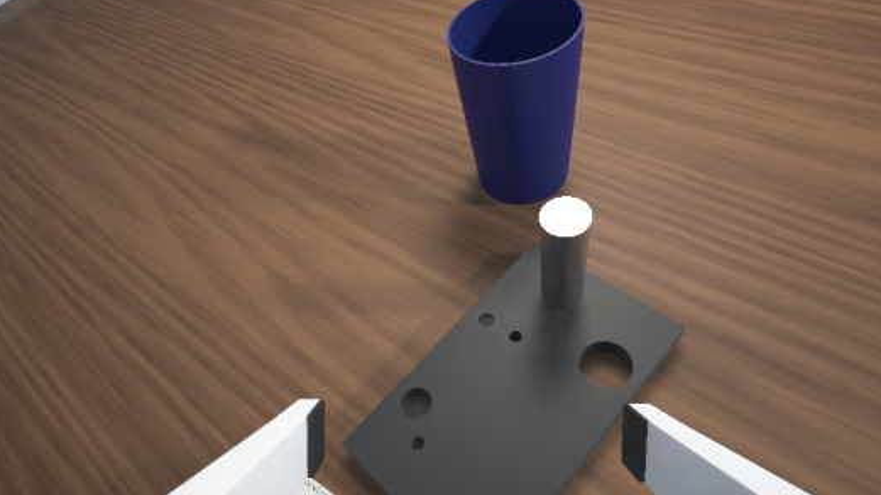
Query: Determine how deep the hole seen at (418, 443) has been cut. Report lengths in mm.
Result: 5 mm
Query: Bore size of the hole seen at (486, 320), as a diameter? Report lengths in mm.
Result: 9 mm
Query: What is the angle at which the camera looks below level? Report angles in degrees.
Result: 51°
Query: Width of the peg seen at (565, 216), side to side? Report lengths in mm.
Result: 24 mm
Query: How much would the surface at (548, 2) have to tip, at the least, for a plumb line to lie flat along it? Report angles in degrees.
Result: 2°
